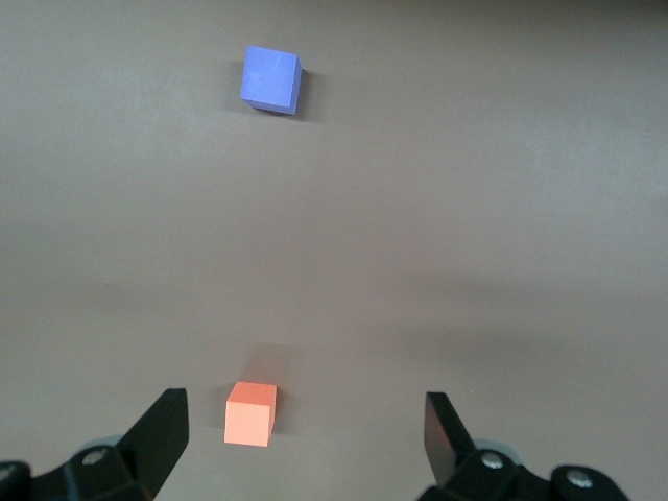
### If the arm jogs its gripper a bit to the left in the camera image, does that move it toward or away from the orange block located at column 249, row 412?
toward

### Which side of the orange block located at column 249, row 412 is its near side to the gripper, right or left, as the camera sees it?
right

